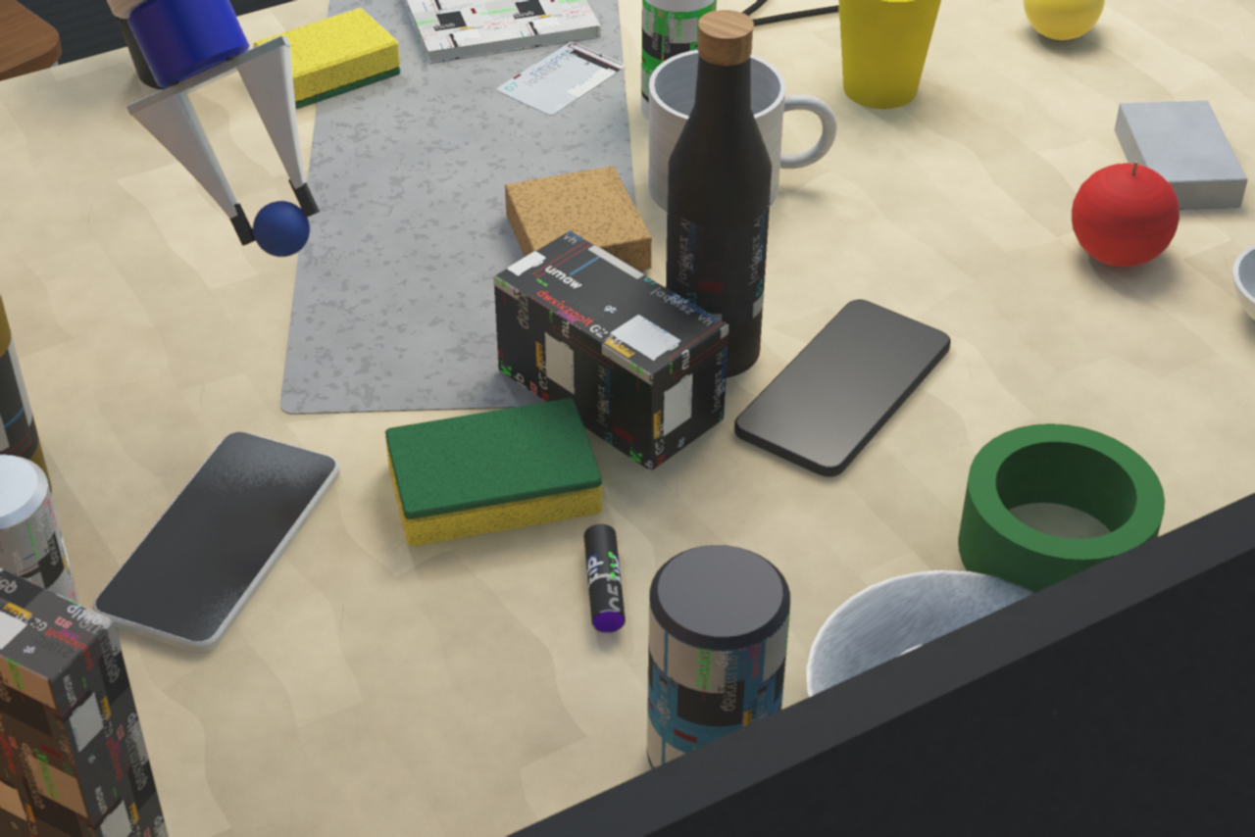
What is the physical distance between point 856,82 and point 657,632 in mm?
634

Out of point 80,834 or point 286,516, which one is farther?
point 286,516

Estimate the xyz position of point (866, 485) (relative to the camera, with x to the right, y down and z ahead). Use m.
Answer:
(0.138, 0.039, 1.151)

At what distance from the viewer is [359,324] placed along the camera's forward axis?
125.6cm

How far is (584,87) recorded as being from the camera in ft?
4.780

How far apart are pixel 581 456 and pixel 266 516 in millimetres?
181

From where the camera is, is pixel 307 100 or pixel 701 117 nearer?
pixel 701 117

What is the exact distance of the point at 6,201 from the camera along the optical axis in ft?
4.442

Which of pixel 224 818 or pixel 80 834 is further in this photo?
pixel 224 818

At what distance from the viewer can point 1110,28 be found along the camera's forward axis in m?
1.524

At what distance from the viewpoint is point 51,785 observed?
0.866 meters

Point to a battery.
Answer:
(604, 578)

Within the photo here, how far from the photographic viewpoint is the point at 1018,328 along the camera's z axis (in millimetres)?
1257

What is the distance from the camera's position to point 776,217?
1344mm

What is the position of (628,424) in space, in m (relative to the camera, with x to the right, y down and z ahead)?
(0.001, 0.004, 1.148)

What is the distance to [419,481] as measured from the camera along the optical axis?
3.648 feet

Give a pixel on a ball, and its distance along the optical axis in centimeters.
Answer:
[280, 228], 111.5 centimeters

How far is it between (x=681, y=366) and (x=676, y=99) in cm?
30.3

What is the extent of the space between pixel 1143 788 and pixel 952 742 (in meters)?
0.135
